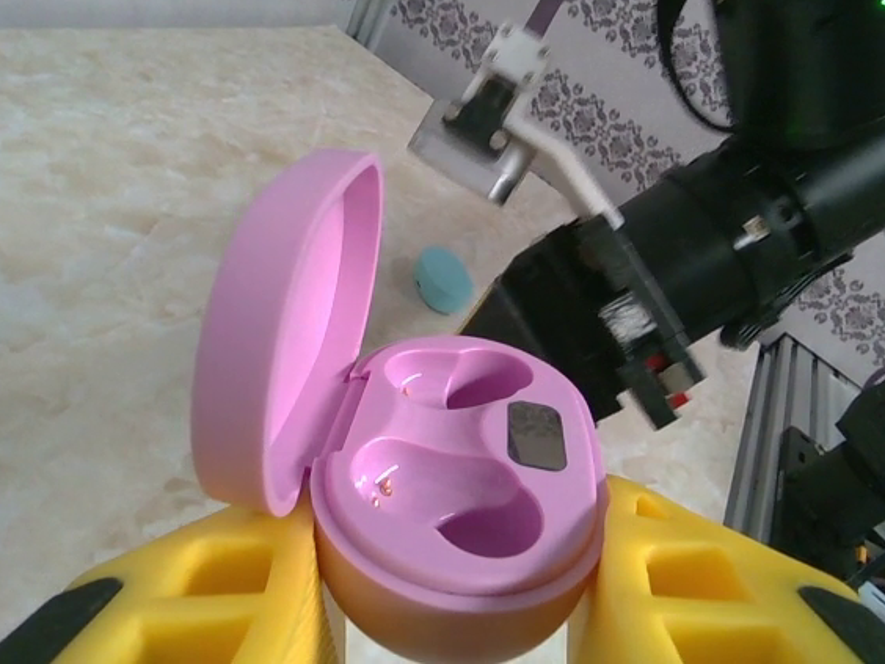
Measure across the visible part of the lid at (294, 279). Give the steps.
Real span ≈ 4.6 cm
Edge pixels: (239, 504), (327, 150)
Span in the image = √((327 - 239)² + (504 - 150)²) = 365 px
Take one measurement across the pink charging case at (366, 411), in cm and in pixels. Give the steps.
Real span ≈ 5.6 cm
Edge pixels: (228, 251), (554, 628)
Span in the image = √((554 - 228)² + (628 - 251)²) = 498 px
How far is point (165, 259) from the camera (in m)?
0.411
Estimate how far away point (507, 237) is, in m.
0.643
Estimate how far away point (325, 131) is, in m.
0.638
